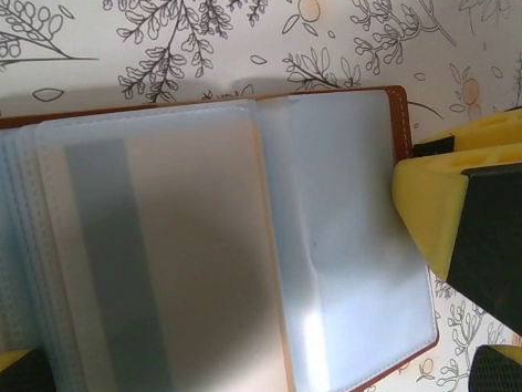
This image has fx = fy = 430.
Does the cloth at pixel (x=60, y=10) appear somewhere other than left of the photo's centre?
(1) yes
(2) no
(2) no
Between saying the card holder at pixel (x=358, y=198) is on the photo's right and saying it is on the photo's left, which is accurate, the first or the second?
(1) the second
(2) the first
(2) the first
